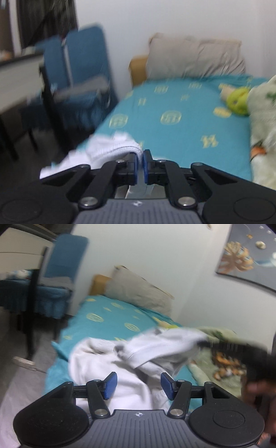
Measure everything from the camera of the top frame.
[request] I'm trying to tell which is farther from the camera, pixel 21,44 or the beige pillow at 194,58.
[reply] pixel 21,44
[request] Tell me how far into the scene pixel 140,36 sits, measured from the camera. I need it in metres.
[reply] 1.20
[request] Please compare pixel 60,15 and pixel 250,171 and say which is nearer to the camera.
[reply] pixel 250,171
[request] Depth to pixel 158,72, please. I need it in metres.
[reply] 1.09
[request] Kindly provide the distance between the beige pillow at 194,58 and pixel 21,44. I need it in metres.
[reply] 1.89
